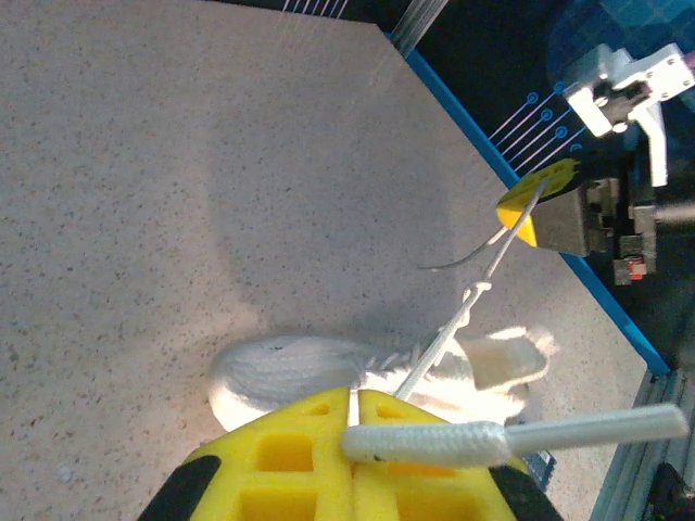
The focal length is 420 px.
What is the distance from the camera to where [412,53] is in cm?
80.2

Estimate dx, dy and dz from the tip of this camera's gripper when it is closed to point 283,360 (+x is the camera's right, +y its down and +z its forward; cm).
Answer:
(-4.6, 3.7, 20.4)

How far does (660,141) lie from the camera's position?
9.24 inches

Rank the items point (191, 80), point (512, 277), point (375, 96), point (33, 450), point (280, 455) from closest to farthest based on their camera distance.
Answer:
point (280, 455)
point (33, 450)
point (191, 80)
point (512, 277)
point (375, 96)

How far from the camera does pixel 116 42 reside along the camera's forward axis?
0.401m

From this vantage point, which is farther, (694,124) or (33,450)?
(694,124)

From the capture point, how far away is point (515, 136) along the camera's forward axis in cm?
72.3

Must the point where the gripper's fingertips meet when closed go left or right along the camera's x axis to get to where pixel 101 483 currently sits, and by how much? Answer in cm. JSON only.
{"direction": "left", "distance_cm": 13.5}

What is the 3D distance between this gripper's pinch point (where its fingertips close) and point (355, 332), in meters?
0.279

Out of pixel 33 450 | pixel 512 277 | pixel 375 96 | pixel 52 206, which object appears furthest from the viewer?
pixel 375 96

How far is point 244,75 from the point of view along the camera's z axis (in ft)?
1.562

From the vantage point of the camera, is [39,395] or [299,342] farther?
[299,342]

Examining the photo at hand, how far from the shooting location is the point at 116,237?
0.304 meters

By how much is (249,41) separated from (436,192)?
300mm

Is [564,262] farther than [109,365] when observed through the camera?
Yes

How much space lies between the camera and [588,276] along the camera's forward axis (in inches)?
27.21

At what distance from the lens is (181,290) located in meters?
0.308

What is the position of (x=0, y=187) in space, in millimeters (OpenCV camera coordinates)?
(-232, -49, 280)

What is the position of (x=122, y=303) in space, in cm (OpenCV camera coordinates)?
(-15.1, 2.9, 28.2)

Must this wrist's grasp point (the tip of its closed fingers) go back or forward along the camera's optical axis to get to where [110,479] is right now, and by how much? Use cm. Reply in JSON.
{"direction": "forward", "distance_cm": 13.8}

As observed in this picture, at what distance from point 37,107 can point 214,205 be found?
0.491ft

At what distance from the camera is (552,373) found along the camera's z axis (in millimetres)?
482

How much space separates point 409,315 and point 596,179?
0.207 m

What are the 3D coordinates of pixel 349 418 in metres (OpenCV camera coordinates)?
(0.000, 0.029, 0.076)

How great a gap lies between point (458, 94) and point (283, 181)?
1.623 feet

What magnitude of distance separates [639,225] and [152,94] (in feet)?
1.323

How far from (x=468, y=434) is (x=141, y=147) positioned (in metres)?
0.373
